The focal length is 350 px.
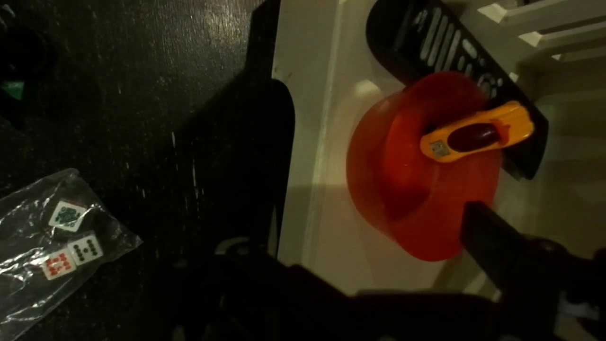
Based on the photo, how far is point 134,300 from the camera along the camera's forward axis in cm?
25.2

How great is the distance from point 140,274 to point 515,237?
0.239 meters

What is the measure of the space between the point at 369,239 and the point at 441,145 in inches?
3.41

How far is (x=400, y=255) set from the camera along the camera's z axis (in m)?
0.274

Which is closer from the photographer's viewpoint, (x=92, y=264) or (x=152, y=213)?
(x=92, y=264)

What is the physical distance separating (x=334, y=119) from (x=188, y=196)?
12.7 cm

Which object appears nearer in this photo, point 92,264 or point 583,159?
point 92,264

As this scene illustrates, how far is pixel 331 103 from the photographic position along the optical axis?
22.4cm

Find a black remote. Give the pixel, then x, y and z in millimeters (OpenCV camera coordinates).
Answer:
(454,52), at (103, -83, 239)

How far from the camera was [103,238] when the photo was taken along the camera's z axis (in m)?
0.228

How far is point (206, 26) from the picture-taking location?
0.857 ft

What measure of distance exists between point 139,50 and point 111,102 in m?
0.041

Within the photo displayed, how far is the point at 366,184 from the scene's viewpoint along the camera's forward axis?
0.217 metres

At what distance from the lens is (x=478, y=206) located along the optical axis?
0.149m

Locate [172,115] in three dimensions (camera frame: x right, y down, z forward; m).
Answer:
(-0.097, -0.042, 0.254)

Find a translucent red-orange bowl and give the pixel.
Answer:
(440, 208)

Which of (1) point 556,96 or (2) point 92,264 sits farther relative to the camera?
(1) point 556,96

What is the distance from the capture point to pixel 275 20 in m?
0.291

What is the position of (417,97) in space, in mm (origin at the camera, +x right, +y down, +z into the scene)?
(78, -51, 239)
